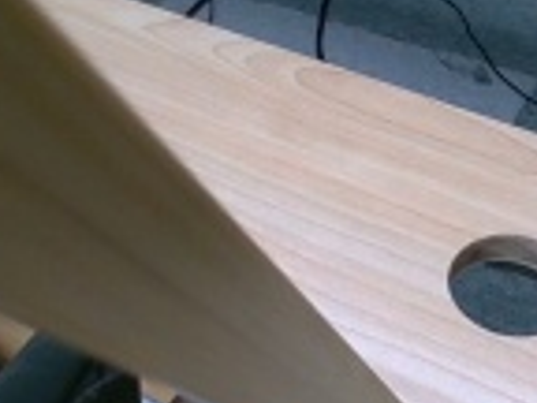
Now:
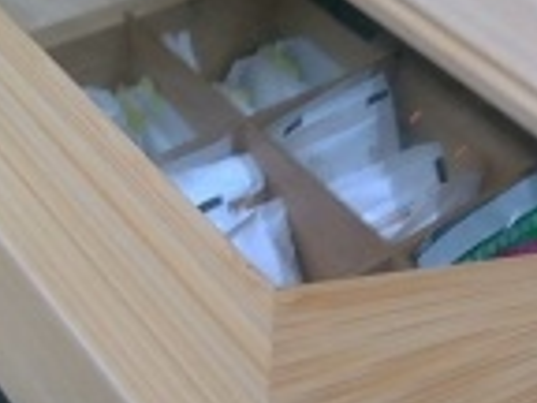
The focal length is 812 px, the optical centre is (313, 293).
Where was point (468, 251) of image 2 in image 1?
out of view
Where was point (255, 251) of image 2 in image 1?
out of view
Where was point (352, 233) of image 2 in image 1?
out of view
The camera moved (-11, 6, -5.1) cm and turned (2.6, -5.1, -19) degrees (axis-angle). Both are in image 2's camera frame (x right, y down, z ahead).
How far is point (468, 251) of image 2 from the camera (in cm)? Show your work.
Same point in image 1: out of view, so can't triangulate
Depth ≈ 24.1 cm
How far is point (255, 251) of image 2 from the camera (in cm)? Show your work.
Same point in image 1: out of view, so can't triangulate
Depth ≈ 25.1 cm
